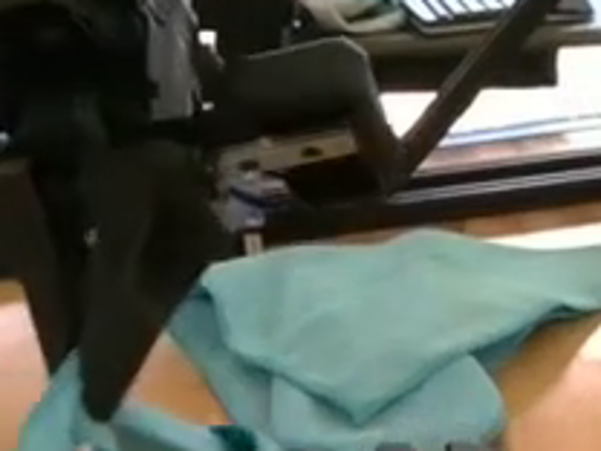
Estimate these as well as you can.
(1) the camera and pixel (394, 33) less than 150 cm apart?
(a) No (b) Yes
Solution: b
(2) What is the depth value of pixel (397, 76)?
(a) 99.8 cm (b) 56.3 cm
Solution: a
(3) Next, the distance between pixel (134, 333) and pixel (397, 76).
(a) 109.6 cm (b) 157.7 cm (c) 227.0 cm (d) 76.1 cm
Solution: d
(4) Pixel (281, 409) or pixel (379, 290), which one's closer?
(a) pixel (281, 409) (b) pixel (379, 290)
Solution: a
(5) How far back from the lens is pixel (576, 166)?
(a) 73.3 cm (b) 131.7 cm
Solution: a
